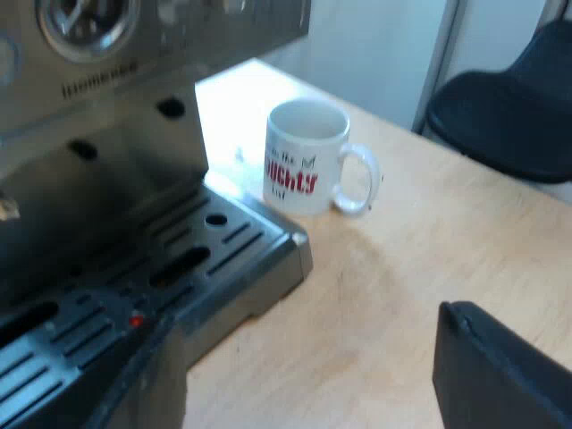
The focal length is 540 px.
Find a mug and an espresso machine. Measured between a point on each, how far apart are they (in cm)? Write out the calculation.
Mug: pixel (308, 156), depth ≈ 49.9 cm
Espresso machine: pixel (116, 223), depth ≈ 44.2 cm
Difference across the image ≈ 17.0 cm
Depth difference = 49.9 - 44.2 = 5.7 cm
Distance = √(difference across the image² + depth difference²) = √(17.0² + 5.7²) = 17.9 cm
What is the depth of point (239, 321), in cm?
42.2
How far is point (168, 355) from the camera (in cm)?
10.6
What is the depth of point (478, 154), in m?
0.989
